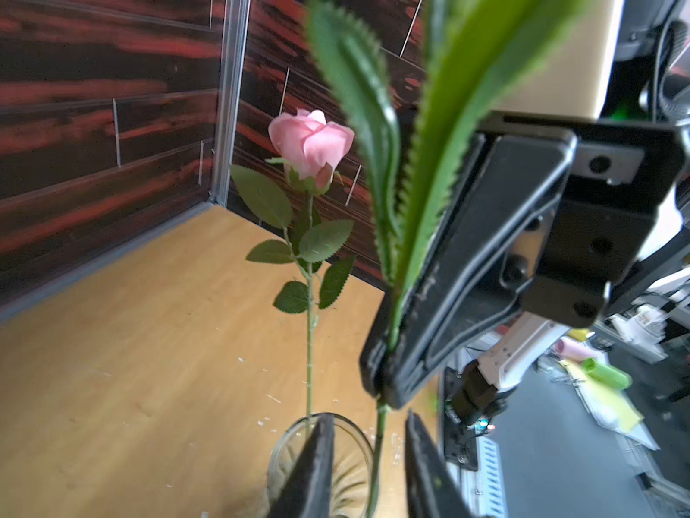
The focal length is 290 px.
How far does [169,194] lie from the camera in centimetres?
69.7

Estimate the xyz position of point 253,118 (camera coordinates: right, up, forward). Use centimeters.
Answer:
(-22.8, 33.3, 75.3)

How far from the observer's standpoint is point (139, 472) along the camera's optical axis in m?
0.376

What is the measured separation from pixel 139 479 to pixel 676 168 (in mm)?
539

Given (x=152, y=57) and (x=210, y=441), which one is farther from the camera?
(x=152, y=57)

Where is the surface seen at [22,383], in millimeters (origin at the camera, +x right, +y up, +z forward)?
(-422, -153, 408)

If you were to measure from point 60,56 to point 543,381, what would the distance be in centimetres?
112.2

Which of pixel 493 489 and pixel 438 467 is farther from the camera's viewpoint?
pixel 493 489

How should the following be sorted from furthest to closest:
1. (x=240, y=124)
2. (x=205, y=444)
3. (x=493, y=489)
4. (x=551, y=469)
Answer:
(x=240, y=124)
(x=551, y=469)
(x=493, y=489)
(x=205, y=444)

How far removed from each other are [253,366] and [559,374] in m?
0.844

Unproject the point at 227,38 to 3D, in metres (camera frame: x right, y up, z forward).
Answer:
(-0.255, 0.453, 0.659)

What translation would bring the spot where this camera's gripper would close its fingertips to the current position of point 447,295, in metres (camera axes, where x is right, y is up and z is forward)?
(0.024, 0.042, -0.011)

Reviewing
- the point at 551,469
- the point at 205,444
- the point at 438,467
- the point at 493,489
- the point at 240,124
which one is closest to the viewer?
the point at 438,467

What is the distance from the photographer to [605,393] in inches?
31.55

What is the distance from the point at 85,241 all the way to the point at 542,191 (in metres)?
0.692

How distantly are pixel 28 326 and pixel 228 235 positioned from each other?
0.376 m

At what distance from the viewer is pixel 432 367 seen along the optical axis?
0.090 meters

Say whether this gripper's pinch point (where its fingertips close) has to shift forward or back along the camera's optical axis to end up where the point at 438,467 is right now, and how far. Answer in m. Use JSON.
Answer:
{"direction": "back", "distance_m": 0.026}

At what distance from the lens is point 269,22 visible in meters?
0.647

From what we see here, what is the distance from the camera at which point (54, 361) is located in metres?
0.436

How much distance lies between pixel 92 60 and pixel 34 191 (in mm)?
191

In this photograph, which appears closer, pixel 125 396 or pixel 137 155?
pixel 125 396

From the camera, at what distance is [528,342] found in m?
0.430

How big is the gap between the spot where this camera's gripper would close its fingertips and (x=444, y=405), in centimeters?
57.9

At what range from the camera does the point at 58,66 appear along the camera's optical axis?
0.402 metres

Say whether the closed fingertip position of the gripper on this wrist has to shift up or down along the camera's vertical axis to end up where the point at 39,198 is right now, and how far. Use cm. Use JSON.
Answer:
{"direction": "up", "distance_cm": 13.3}

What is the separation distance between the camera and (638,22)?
0.115 meters
